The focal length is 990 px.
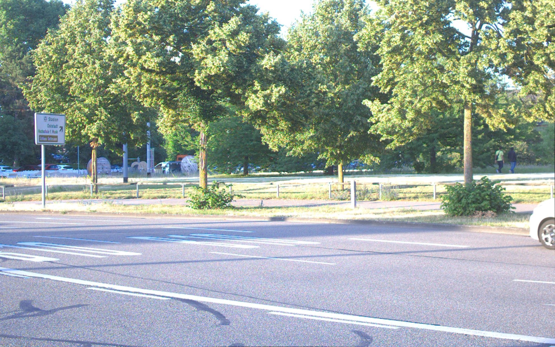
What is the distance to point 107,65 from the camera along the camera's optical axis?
43148 millimetres

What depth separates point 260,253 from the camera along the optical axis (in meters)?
17.4

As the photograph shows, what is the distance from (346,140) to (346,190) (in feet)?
8.98

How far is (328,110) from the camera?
38018 mm

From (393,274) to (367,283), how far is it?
4.04 feet

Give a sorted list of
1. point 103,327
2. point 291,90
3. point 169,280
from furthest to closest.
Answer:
point 291,90
point 169,280
point 103,327

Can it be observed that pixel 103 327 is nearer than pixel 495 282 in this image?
Yes

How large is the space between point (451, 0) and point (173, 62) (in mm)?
9832

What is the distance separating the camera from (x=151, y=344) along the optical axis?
8.44 metres

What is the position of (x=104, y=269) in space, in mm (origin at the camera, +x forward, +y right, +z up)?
(14491, -2507, -1442)

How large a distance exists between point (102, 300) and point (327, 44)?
28522 mm

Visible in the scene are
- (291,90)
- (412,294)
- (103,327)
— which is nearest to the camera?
(103,327)

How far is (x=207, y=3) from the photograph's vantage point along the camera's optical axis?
1274 inches

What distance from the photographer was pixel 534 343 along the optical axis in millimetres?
8656

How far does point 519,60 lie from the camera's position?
25.0 m

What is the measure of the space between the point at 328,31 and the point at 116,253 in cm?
2310

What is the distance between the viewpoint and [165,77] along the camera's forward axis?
32921mm

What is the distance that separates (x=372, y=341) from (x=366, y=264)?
700cm

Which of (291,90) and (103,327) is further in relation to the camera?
(291,90)

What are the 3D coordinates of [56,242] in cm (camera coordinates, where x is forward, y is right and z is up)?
(1988, -441, -144)

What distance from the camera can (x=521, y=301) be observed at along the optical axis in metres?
11.4

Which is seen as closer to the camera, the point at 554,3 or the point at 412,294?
the point at 412,294

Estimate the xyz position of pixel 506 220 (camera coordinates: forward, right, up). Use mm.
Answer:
(25600, 5951, -1286)
